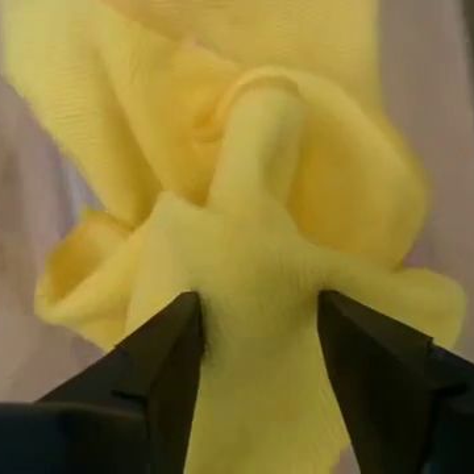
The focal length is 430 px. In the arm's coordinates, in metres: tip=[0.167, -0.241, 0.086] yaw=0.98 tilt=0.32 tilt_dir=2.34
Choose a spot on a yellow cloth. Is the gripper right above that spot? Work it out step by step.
Yellow cloth: pixel (203, 99)
Spot straight below the gripper: (252, 310)
Offset right in the image ≈ -0.012 m
Offset up in the image ≈ 0.070 m
Image right, in the arm's axes = (cos(yaw), sin(yaw)) = (cos(0.98), sin(0.98)) = (0.557, 0.830)
Image up, in the arm's axes = (-sin(yaw), cos(yaw)) = (-0.830, 0.557)
Move = offset right × image right + offset up × image up = -0.012 × (0.557, 0.830) + 0.070 × (-0.830, 0.557) = (-0.065, 0.029) m
New position = tip + move = (0.167, -0.241) + (-0.065, 0.029) = (0.102, -0.212) m
Distance to move = √((-0.065)² + 0.029²) = 0.071 m
Lined up (within 0.02 m)? 0.071 ≥ 0.02, so no
